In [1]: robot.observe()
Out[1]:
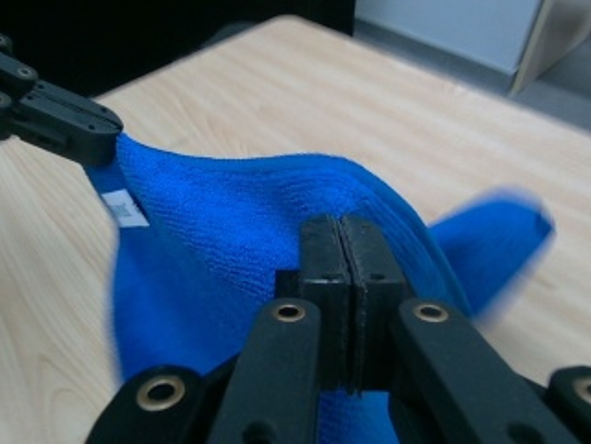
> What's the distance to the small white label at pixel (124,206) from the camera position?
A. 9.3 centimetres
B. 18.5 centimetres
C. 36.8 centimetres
B
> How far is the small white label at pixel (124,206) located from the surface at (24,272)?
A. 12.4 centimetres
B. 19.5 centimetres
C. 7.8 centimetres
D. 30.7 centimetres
B
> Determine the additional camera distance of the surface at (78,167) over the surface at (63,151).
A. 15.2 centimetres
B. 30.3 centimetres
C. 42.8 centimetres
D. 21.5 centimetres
D
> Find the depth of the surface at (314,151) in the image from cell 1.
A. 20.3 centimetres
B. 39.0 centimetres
B
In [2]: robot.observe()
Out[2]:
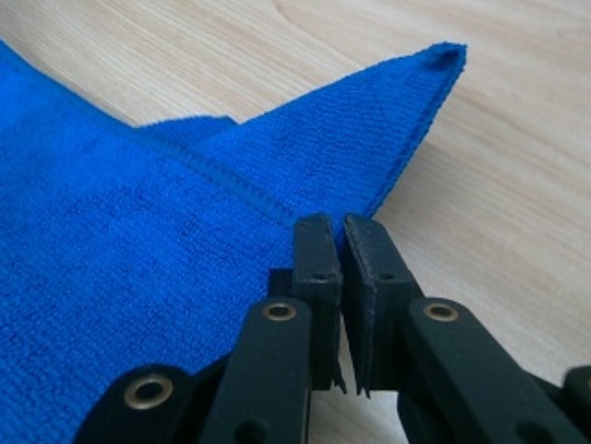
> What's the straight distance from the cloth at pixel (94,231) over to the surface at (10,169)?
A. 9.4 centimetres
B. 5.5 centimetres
B
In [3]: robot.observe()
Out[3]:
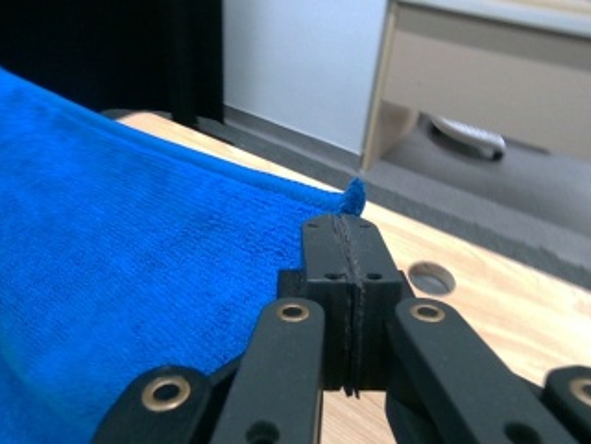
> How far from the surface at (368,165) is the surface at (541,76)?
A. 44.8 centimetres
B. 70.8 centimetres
B
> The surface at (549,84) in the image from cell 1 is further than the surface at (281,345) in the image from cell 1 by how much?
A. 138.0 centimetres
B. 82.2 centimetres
A
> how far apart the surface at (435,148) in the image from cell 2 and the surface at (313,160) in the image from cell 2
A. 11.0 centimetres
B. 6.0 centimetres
B
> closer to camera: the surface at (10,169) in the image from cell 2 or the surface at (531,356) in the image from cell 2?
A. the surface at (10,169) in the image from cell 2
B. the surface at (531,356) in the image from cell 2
B
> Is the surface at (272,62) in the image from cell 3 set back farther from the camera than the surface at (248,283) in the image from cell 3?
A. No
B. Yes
B
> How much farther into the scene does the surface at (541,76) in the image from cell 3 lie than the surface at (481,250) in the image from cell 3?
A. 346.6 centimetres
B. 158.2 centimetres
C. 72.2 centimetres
C
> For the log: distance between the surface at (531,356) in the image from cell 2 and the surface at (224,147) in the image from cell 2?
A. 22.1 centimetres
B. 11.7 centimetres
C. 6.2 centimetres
B
